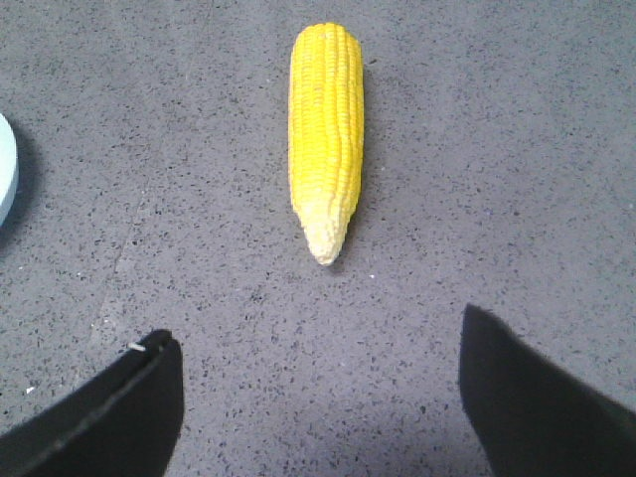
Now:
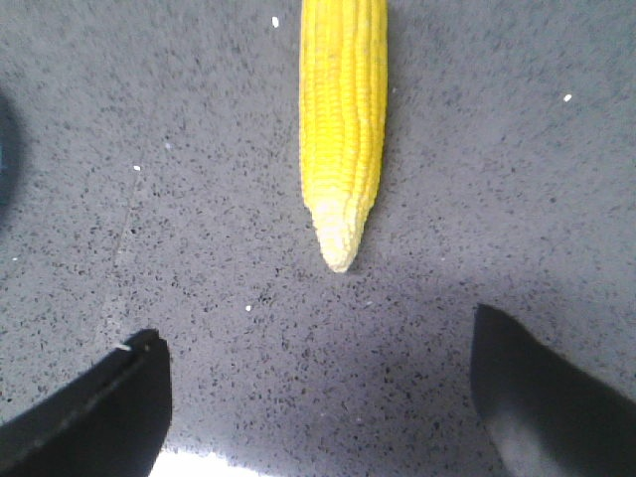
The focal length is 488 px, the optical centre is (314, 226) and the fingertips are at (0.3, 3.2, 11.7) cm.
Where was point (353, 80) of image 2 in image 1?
[334, 107]
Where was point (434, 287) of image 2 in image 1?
[414, 286]
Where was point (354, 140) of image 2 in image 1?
[336, 151]
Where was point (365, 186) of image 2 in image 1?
[347, 189]
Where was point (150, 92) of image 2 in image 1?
[157, 133]
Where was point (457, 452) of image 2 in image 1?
[445, 434]
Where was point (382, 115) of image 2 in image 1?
[360, 138]
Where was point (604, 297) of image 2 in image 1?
[571, 292]
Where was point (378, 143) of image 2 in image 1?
[357, 158]
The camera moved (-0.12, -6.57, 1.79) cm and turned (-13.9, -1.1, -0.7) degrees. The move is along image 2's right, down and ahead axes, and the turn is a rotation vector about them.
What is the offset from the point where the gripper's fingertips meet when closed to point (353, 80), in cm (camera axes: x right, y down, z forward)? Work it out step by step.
Match in image 1: (334, 107)
Lens distortion: small
Without the rotation = (334, 107) rotated by (13.9, 1.1, 0.7) degrees = (348, -29)
Shift in y = -29 - 80 = -109 px
Pixels from centre = -29 - 226 = -255 px
Depth = (focal length × move down - pixels from centre × move ahead) / shift = (488 × (-6.57) - (-255) × 1.79) / (-109) = (-3206.16 - (-456.45)) / (-109) = -2749.71 / (-109) = 25.2 cm
Right of the camera = (x - centre x) × depth / focal length = (353 - 314) × 25.2 / 488 = 2.0 cm
Down from the camera = (y - centre y) × depth / focal length = (80 - 226) × 25.2 / 488 = -7.5 cm
From the fingertips = (right, down, depth) - fingertips = (2.0, -7.5, 25.2) - (0.3, 3.2, 11.7) = (1.7, -10.7, 13.5) cm
Between the fingers? no
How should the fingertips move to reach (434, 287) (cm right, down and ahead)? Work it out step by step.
Match in image 1: (414, 286)
Lens distortion: small
Without the rotation = (414, 286) rotated by (13.9, 1.1, 0.7) degrees = (424, 168)
Shift in y = 168 - 287 = -119 px
Pixels from centre = 168 - 226 = -58 px
Depth = (focal length × move down - pixels from centre × move ahead) / shift = (488 × (-6.57) - (-58) × 1.79) / (-119) = (-3206.16 - (-103.82)) / (-119) = -3102.34 / (-119) = 26.1 cm
Right of the camera = (x - centre x) × depth / focal length = (434 - 314) × 26.1 / 488 = 6.4 cm
Down from the camera = (y - centre y) × depth / focal length = (287 - 226) × 26.1 / 488 = 3.3 cm
From the fingertips = (right, down, depth) - fingertips = (6.4, 3.3, 26.1) - (0.3, 3.2, 11.7) = (6.1, 0.1, 14.4) cm
Between the fingers? no
